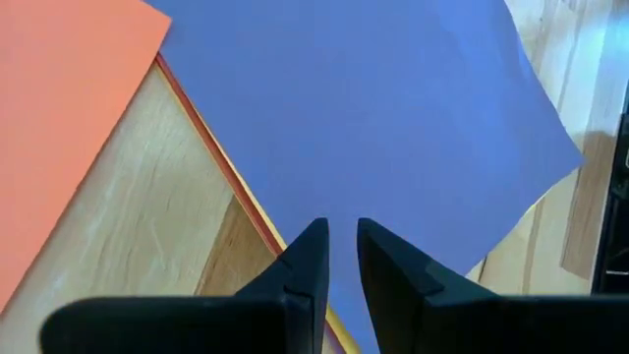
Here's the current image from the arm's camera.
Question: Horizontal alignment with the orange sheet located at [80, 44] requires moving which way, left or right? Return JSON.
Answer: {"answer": "left"}

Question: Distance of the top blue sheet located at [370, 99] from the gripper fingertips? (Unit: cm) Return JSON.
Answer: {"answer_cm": 10.2}

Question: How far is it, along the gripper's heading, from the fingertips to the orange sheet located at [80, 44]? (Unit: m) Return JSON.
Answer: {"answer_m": 0.043}

